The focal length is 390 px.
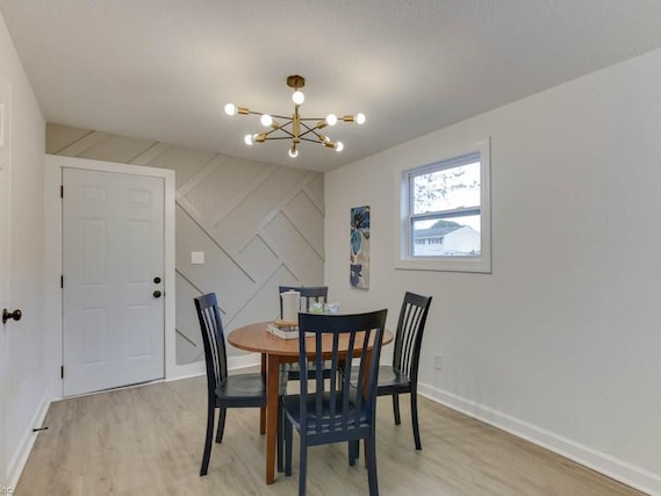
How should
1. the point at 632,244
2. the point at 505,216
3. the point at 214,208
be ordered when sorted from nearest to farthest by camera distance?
the point at 632,244, the point at 505,216, the point at 214,208

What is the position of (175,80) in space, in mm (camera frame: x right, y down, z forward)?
(-969, -1051, 2496)

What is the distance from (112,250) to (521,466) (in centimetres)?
358

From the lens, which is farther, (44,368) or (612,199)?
(44,368)

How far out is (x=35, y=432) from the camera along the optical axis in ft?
8.81

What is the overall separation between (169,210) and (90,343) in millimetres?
1362

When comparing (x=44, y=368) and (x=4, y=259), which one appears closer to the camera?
(x=4, y=259)

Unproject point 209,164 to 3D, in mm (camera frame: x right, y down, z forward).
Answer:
(-1256, -871, 4128)

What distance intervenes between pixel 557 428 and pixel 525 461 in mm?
327

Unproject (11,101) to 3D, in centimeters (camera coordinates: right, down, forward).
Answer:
(-165, -76, 208)

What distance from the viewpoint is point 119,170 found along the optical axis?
363cm

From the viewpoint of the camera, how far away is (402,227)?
3743 millimetres

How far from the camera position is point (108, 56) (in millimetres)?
2220

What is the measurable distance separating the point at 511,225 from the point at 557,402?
46.6 inches

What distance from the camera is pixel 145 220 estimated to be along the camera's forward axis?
376 cm

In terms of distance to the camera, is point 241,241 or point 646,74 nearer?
point 646,74

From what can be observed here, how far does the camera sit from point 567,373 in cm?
239

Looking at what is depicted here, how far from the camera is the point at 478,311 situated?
2.98 metres

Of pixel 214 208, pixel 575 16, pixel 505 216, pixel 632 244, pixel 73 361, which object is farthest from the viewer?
pixel 214 208

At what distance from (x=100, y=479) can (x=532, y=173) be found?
3201mm

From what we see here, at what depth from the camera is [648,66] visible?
206 cm

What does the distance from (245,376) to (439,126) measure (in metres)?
2.45

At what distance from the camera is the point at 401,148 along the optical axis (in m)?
3.74
